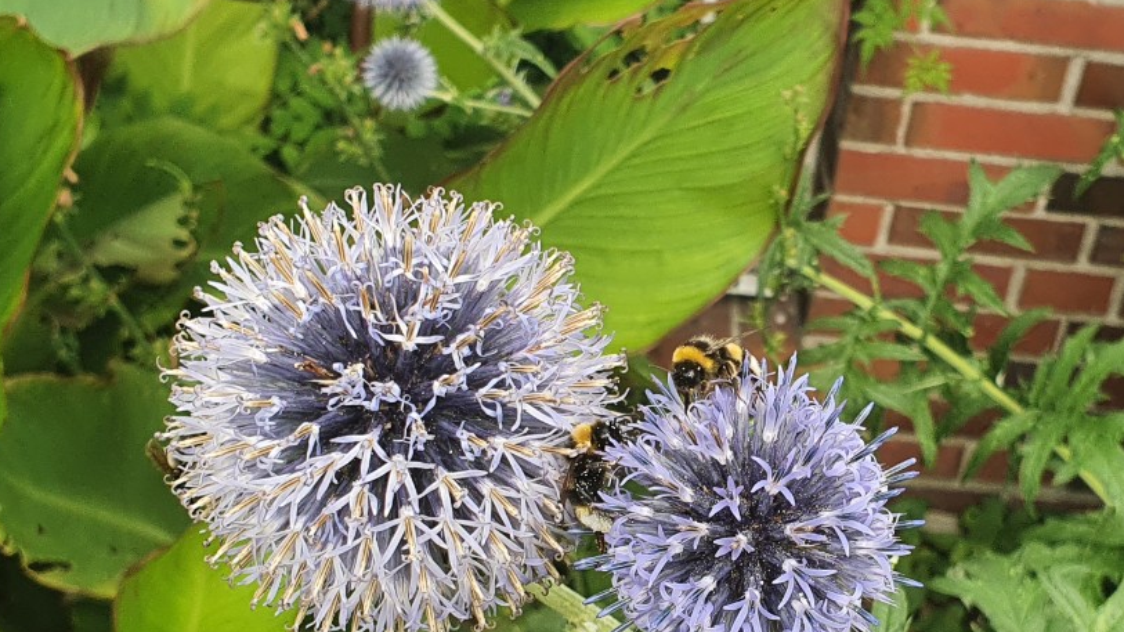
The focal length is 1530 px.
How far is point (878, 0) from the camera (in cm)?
37.0
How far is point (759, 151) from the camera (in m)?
0.263
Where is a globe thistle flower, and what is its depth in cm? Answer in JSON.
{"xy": [385, 414], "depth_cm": 18.6}
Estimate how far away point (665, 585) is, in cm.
18.1
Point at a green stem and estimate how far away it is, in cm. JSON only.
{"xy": [947, 358], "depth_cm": 30.9}
